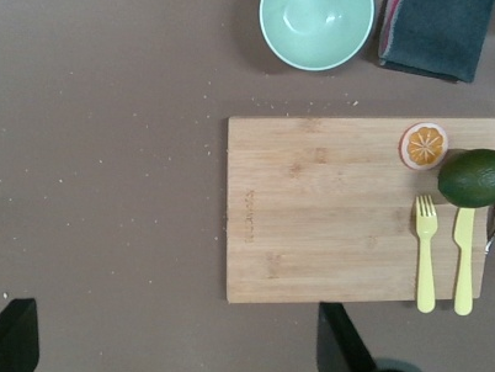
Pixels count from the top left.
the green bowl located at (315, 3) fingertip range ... 43.9 cm
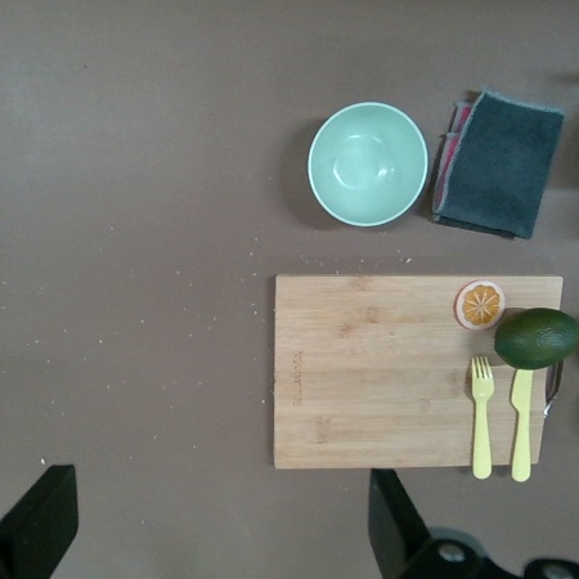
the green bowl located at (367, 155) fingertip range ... 43.9 cm
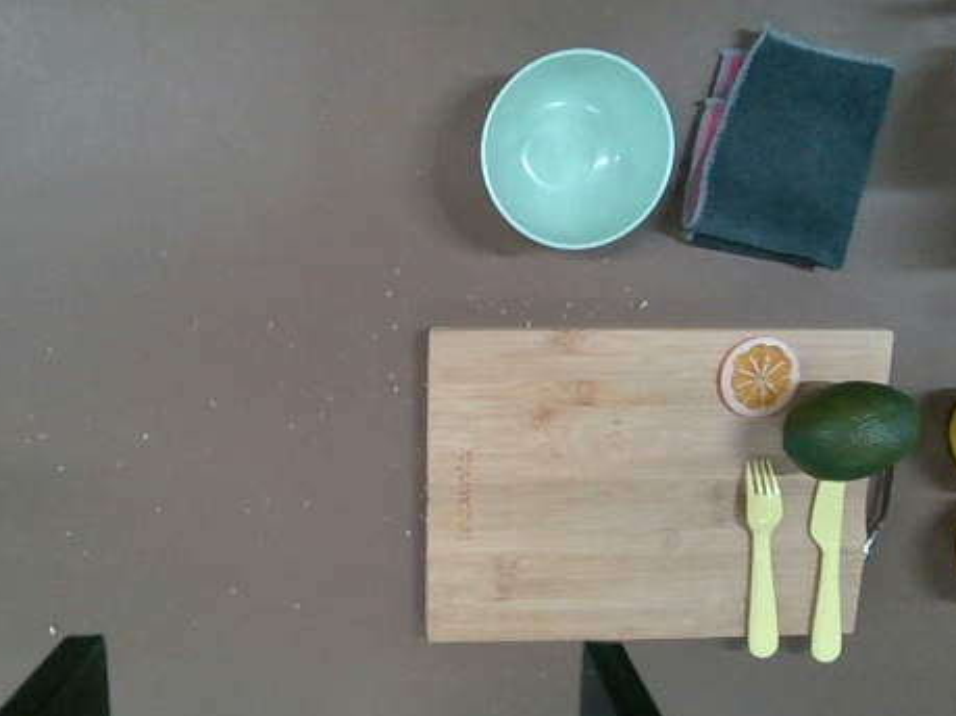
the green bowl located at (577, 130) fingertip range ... 44.0 cm
